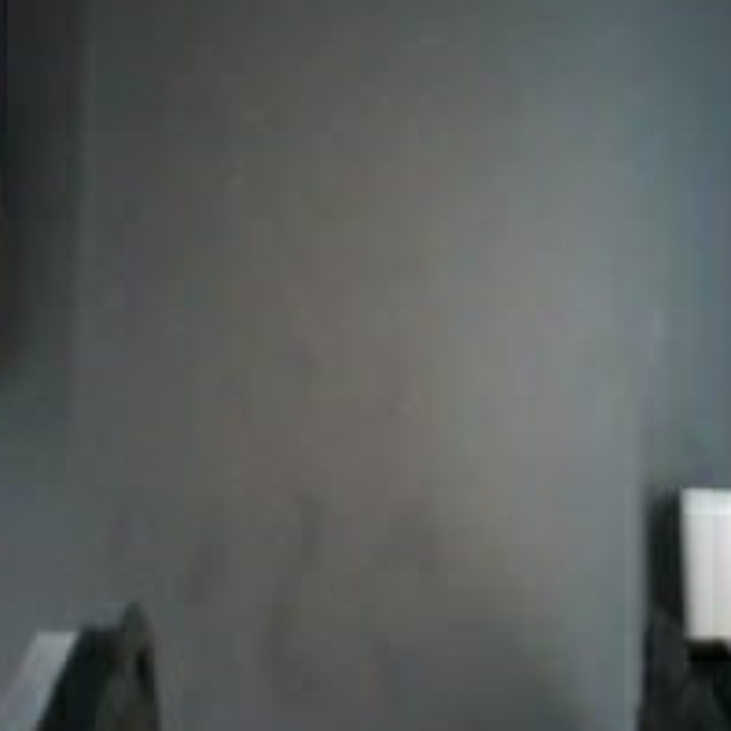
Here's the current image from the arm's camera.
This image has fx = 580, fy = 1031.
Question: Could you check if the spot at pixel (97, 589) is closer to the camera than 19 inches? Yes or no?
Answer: yes

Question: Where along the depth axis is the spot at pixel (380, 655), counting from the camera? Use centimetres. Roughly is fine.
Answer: 22 centimetres

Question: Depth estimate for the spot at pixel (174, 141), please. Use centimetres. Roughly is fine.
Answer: 22 centimetres

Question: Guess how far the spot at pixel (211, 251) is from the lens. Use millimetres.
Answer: 222 millimetres

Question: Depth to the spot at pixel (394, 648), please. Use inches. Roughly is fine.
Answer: 9 inches

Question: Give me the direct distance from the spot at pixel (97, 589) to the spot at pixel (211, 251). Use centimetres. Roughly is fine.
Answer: 8 centimetres

